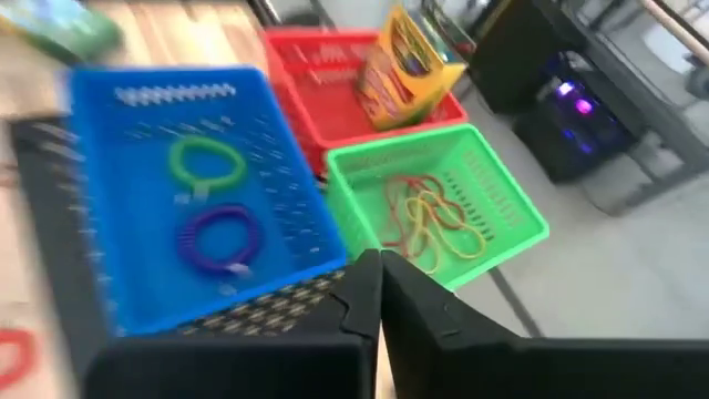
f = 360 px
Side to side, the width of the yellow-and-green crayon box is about 9.6 centimetres.
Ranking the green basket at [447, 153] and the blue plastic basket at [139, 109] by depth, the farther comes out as the green basket.
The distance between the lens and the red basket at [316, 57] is 31.1 centimetres.
